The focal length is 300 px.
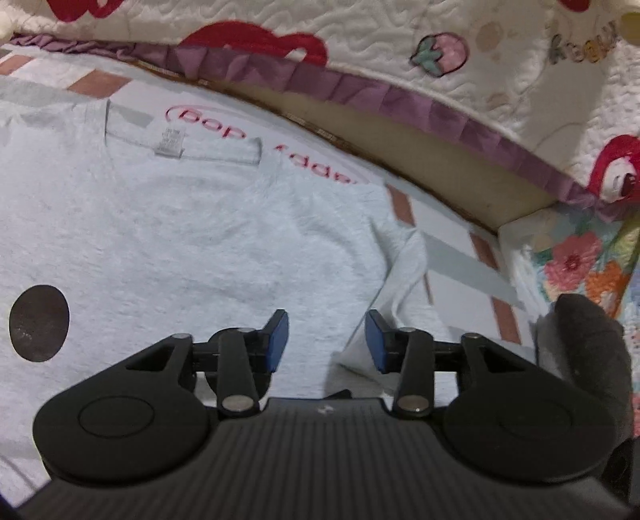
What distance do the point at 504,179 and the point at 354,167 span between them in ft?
0.858

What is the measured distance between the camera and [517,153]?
37.2 cm

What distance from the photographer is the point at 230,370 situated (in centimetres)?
7.5

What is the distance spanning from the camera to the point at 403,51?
29.5cm

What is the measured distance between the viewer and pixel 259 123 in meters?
0.331

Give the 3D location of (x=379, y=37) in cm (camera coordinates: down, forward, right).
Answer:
(-26.5, 28.4, 6.9)

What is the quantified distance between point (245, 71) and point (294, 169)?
0.162 m

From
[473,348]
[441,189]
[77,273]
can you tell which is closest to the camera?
[473,348]

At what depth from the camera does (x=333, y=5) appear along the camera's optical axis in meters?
0.255

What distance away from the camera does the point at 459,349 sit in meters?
0.089

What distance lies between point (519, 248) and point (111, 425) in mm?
596

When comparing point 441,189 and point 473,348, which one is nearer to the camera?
point 473,348

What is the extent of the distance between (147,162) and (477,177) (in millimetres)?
453

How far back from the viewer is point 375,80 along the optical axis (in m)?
0.324

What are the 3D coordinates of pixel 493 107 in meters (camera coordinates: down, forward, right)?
(-0.210, 0.329, 0.240)

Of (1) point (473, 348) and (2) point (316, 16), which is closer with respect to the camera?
(1) point (473, 348)

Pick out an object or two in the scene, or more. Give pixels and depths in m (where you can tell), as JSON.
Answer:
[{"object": "quilted bedspread", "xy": [460, 52], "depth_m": 0.285}, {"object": "dark grey sleeve", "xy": [592, 348]}, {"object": "white mat", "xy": [452, 256]}, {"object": "pale grey T-shirt", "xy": [168, 236], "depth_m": 0.188}]

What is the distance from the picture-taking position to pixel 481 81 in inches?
12.13
